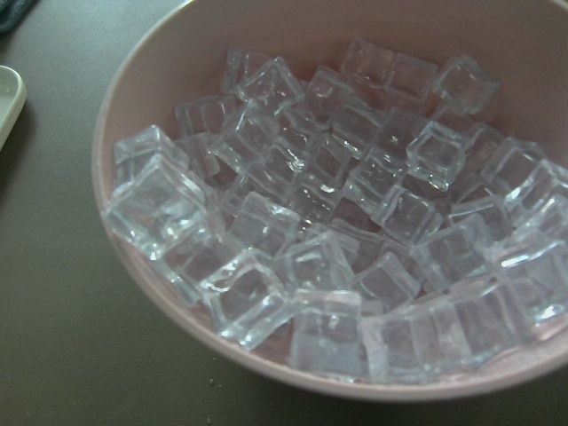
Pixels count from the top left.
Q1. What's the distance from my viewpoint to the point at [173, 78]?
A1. Somewhere near 190 mm.

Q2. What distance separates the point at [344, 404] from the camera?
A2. About 189 mm.

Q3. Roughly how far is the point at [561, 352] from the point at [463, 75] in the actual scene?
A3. About 148 mm, straight-line.

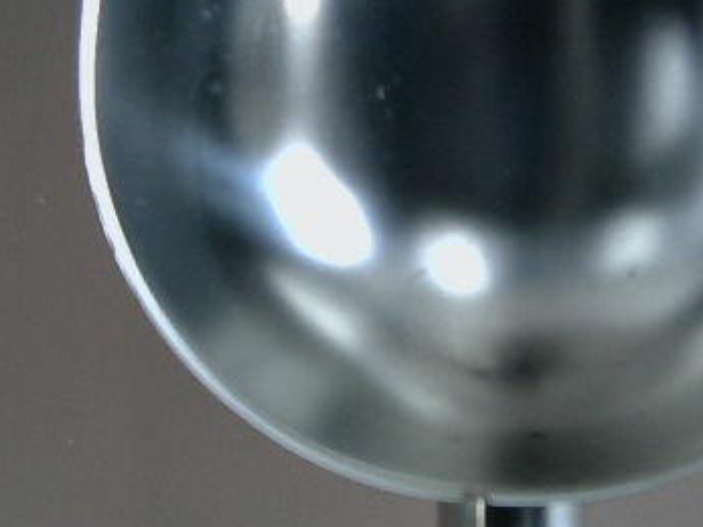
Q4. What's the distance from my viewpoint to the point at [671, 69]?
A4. Somewhere near 136 mm.

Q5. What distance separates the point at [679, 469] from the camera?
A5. About 110 mm.

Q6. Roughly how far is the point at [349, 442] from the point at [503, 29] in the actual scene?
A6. About 66 mm, straight-line.

